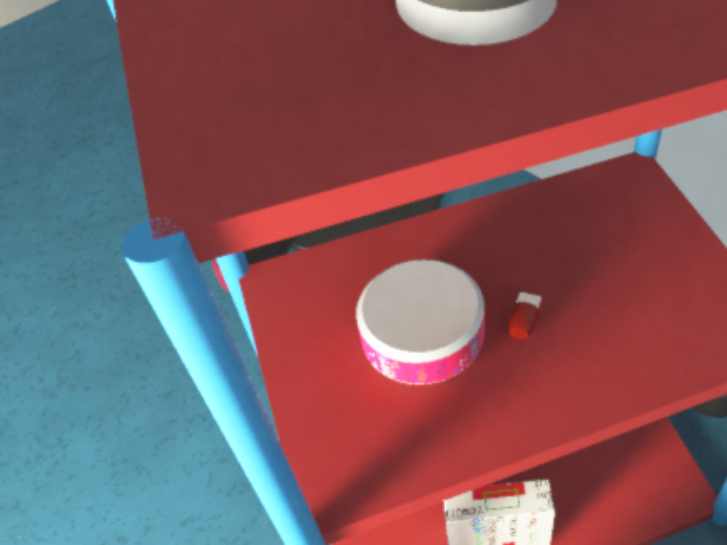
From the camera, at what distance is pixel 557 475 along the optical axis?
28.89 inches

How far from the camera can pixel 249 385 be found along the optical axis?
329 mm

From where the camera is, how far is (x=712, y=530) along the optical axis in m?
0.693

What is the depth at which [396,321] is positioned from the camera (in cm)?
51.0

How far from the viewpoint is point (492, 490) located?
2.141ft

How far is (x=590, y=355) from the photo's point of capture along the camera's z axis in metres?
0.513
